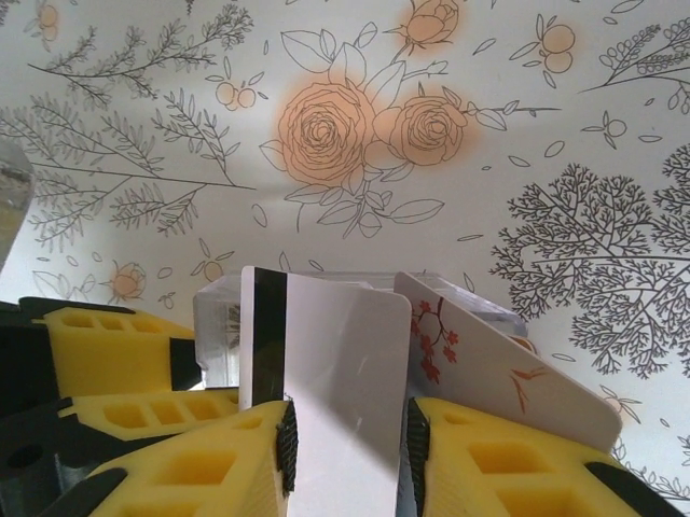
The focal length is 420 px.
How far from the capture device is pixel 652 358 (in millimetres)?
144

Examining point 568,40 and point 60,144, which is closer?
point 568,40

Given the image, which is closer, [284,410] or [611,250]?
[284,410]

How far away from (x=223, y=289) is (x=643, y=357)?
0.15 metres

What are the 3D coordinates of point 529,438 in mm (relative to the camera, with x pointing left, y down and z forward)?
(-30, 30, 70)

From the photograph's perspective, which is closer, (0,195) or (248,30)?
(0,195)

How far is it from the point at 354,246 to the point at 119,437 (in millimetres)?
102

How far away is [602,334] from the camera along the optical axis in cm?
14.8

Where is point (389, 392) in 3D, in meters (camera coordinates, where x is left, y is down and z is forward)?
(-0.009, 0.029, 0.091)

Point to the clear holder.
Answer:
(222, 323)

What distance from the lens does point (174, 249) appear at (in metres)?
0.19

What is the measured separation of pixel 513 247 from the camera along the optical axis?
0.15 m

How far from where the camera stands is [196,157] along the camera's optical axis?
18.5 cm

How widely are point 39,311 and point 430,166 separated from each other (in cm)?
14.7

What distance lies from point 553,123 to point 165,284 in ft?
0.57

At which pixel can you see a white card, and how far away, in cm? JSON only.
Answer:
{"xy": [334, 346], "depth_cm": 10.0}

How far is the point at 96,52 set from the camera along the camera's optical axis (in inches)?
7.69

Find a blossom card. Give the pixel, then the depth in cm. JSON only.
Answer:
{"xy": [474, 365], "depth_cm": 8.8}

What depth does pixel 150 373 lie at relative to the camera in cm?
16.0

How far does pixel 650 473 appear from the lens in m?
0.15
